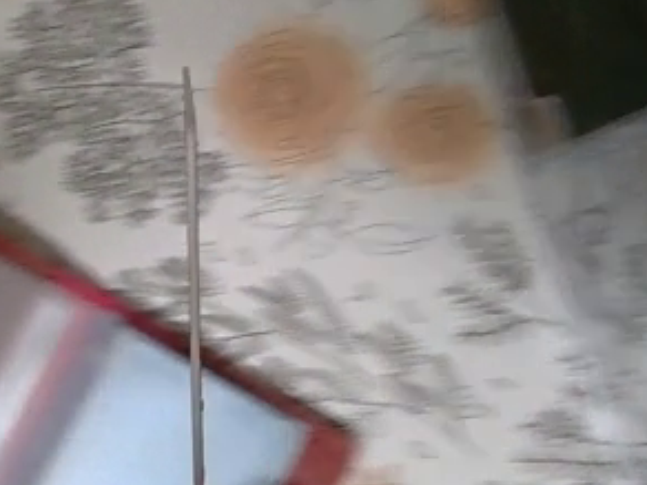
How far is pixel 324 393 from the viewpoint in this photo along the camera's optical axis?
0.795 ft

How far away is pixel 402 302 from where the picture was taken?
0.793 ft

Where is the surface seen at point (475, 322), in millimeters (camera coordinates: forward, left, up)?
(239, -39, -21)

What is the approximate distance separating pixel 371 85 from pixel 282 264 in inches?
2.20

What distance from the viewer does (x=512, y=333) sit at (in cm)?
23.8

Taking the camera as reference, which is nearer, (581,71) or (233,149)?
(581,71)

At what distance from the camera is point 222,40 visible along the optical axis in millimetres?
250

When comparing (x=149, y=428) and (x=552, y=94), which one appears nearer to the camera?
(x=552, y=94)

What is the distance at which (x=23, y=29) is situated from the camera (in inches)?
10.11

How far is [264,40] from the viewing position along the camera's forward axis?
0.817 feet

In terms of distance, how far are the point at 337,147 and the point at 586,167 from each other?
65mm

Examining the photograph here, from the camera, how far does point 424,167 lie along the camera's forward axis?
243 millimetres

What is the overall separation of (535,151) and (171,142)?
0.329 ft

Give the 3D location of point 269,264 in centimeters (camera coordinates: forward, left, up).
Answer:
(24.6, 1.6, -0.6)

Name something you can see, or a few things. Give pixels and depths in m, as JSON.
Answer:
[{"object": "open red card holder", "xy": [5, 382], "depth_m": 0.249}]

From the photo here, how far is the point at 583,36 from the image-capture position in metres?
0.208

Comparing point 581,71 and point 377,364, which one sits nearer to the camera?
point 581,71

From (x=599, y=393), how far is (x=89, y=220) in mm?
147
